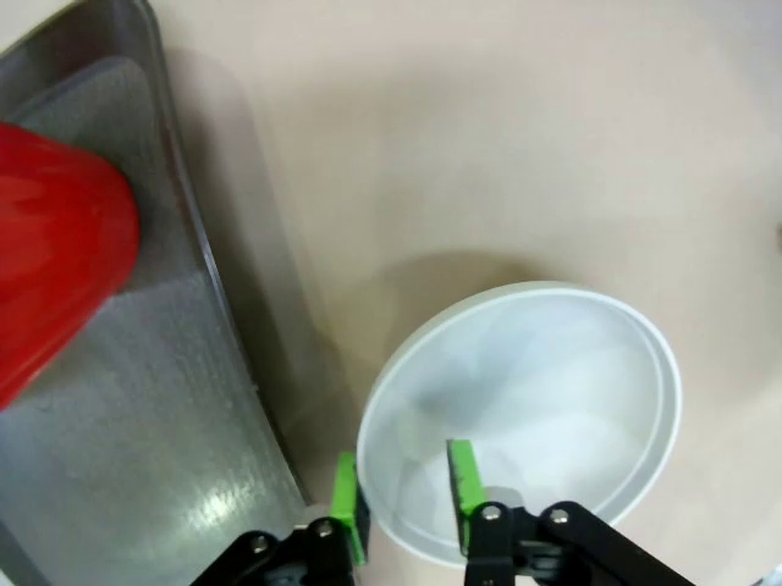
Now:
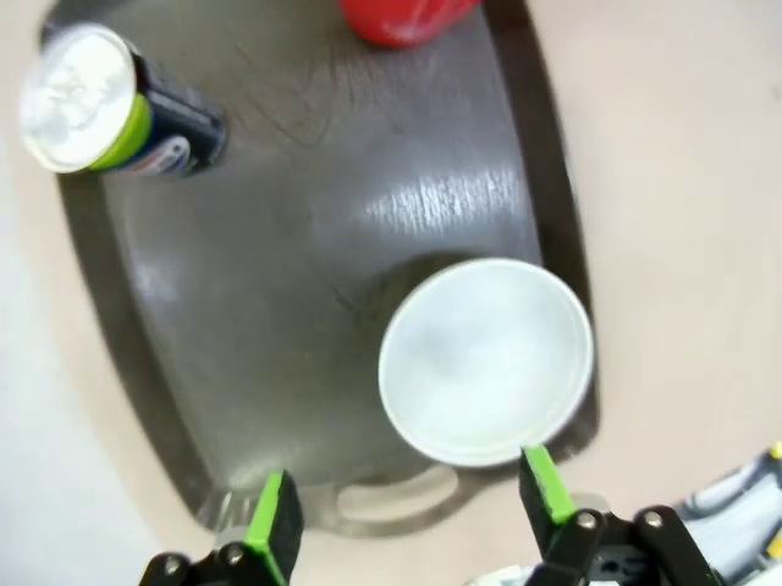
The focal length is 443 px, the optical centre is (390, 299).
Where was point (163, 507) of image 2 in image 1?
out of view
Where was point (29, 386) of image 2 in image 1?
out of view
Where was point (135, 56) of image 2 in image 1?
out of view
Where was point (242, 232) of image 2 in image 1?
[26, 473]
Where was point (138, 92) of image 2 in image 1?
out of view
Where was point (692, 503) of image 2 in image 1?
out of view
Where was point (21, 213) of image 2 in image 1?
out of view
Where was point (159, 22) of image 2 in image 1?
out of view
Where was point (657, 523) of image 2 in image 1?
on the gripper
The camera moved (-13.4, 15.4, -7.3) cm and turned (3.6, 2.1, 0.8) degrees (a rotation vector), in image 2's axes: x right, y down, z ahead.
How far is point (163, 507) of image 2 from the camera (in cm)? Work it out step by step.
Same point in image 1: out of view, so can't triangulate
Estimated depth: about 28.5 cm
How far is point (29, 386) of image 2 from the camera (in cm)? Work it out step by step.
Same point in image 1: out of view, so can't triangulate
Estimated depth: about 25.3 cm
